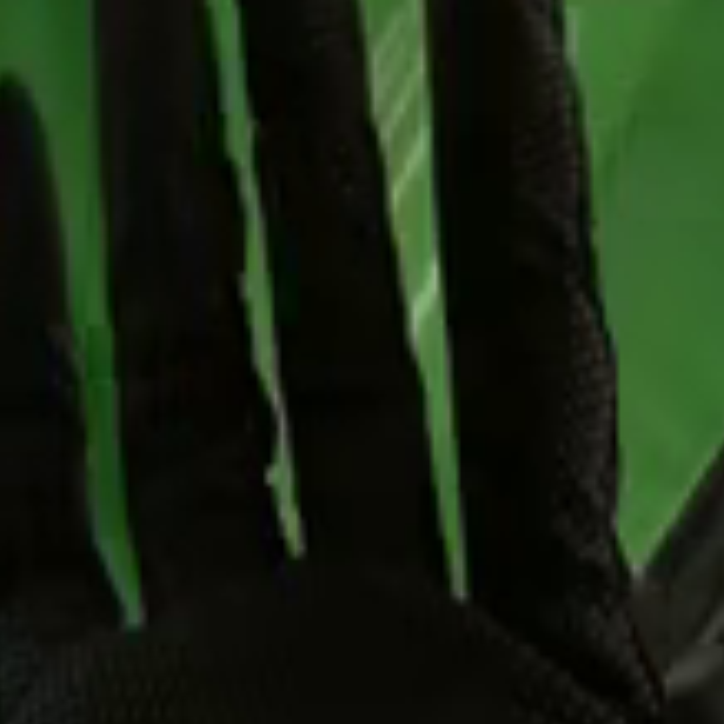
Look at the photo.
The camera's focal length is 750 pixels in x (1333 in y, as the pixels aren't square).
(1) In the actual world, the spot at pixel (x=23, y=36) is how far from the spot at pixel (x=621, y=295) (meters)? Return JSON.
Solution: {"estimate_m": 1.071}
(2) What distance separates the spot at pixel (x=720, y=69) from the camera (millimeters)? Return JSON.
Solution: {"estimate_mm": 1315}
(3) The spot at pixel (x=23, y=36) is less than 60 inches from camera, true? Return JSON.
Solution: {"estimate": true}
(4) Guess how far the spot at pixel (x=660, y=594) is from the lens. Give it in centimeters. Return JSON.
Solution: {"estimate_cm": 283.0}
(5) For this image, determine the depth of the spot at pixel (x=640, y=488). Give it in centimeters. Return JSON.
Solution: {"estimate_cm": 144.6}
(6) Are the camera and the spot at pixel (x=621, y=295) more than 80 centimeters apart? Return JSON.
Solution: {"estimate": true}
